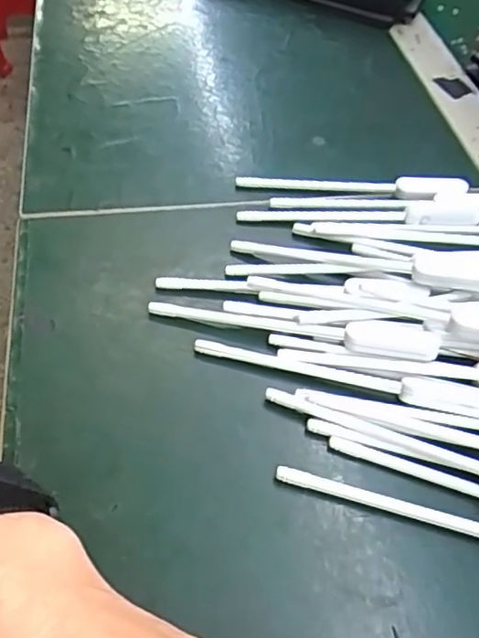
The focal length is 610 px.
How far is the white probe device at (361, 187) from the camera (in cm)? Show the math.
Endpoints: (237, 187), (469, 187)
Actual size ≈ 14.5 cm
Size in pixels = 469 − 237 = 232 px
Depth = focal length × actual size / size in pixels = 610 × 14.5 / 232 = 38.1 cm
